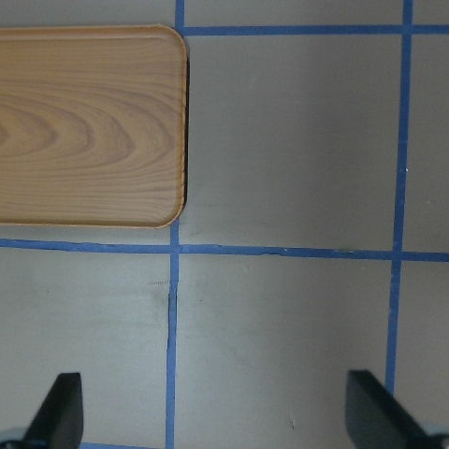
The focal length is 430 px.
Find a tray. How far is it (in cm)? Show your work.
Location: (53, 125)
Edges: (53, 28), (53, 224)
Apparent span = 224 - 28 = 196 px
Actual span ≈ 22.1 cm
Distance = focal length * actual span / apparent span = 430 * 22.1 / 196 = 48.5 cm
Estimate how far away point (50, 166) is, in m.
0.497
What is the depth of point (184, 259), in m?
0.490
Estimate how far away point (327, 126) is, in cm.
46.9
